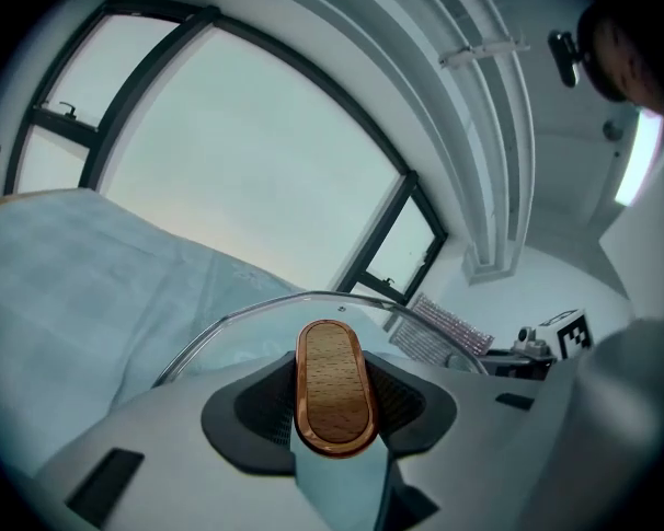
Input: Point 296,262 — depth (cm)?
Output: 104.0 cm
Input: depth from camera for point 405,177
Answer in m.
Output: 1.136 m
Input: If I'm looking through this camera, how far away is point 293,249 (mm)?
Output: 998 mm
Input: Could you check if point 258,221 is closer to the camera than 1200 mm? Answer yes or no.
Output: yes
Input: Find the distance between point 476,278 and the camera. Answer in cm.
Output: 194.7 cm
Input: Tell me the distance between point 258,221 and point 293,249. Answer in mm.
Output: 265 mm
